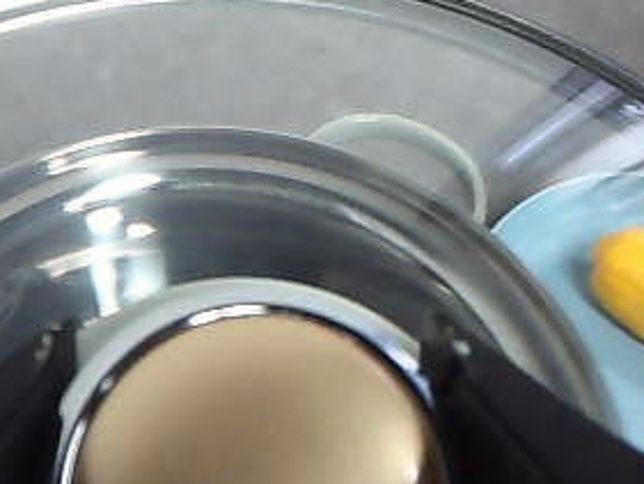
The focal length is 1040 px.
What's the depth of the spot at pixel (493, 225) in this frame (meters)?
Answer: 0.50 m, roughly.
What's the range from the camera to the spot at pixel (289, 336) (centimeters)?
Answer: 11 cm, roughly.
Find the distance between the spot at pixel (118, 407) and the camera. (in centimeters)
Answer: Approximately 10 cm.
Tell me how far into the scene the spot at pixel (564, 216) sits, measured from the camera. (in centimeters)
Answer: Around 50 cm.
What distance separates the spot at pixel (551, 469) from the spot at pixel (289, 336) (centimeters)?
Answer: That's roughly 3 cm.
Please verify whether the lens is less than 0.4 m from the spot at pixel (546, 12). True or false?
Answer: False
